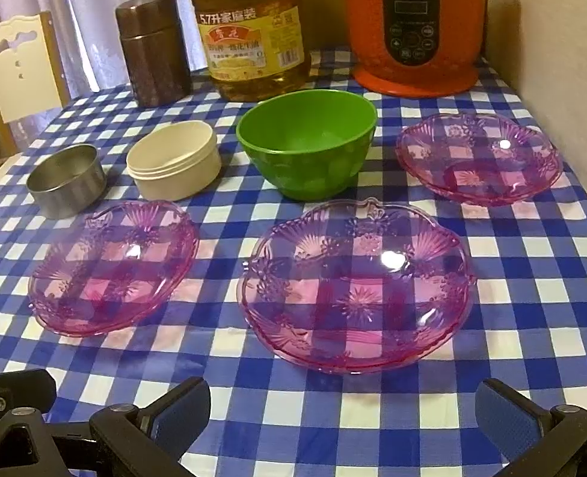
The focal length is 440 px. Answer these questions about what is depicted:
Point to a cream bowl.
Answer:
(174, 159)

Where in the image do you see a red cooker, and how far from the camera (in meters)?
(415, 6), 0.528 meters

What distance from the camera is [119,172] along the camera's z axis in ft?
1.977

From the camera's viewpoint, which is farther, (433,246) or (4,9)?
(4,9)

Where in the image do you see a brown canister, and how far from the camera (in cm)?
(153, 49), 69.5 cm

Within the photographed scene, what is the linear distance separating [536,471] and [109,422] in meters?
0.082

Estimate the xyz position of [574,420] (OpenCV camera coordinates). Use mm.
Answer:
(57, 36, 73)

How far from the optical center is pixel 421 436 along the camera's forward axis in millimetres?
269

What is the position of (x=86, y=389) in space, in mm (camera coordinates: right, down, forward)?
(-179, 123, 340)

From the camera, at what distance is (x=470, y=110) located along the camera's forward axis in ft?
1.951

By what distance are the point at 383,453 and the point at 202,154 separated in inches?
14.80

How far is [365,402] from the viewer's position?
0.975 ft

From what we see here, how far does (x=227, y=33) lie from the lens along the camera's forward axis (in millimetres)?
617

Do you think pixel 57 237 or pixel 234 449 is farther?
pixel 57 237

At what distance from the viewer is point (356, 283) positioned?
1.250 feet

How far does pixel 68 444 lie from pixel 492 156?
20.83 inches

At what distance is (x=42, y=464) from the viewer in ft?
0.204

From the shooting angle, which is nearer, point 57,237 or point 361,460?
point 361,460

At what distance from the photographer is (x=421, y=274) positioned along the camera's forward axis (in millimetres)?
370

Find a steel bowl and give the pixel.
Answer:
[67, 179]

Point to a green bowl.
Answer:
[306, 141]
